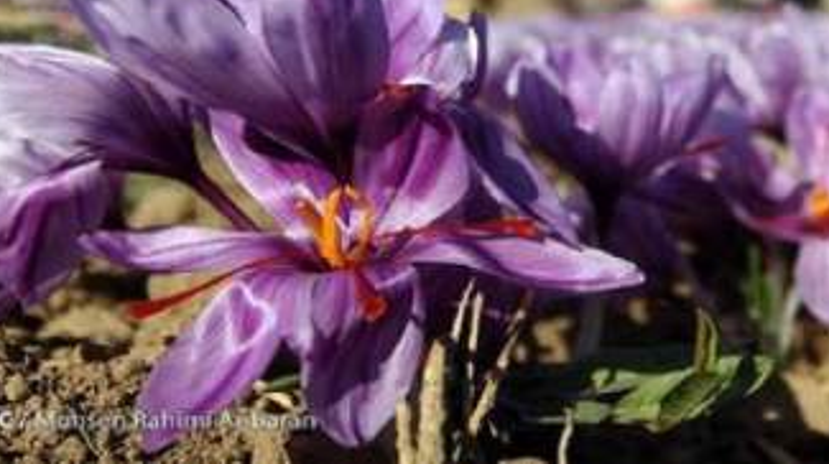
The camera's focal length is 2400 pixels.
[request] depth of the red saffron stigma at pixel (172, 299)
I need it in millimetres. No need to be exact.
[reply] 311 millimetres
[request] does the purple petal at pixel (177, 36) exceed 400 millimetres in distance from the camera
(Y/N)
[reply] N
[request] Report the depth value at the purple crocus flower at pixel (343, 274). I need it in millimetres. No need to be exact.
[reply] 321 millimetres
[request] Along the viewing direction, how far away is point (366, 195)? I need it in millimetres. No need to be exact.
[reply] 335 millimetres
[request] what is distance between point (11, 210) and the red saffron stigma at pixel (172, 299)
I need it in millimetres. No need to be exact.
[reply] 26 millimetres
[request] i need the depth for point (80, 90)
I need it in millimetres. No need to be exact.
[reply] 329 millimetres
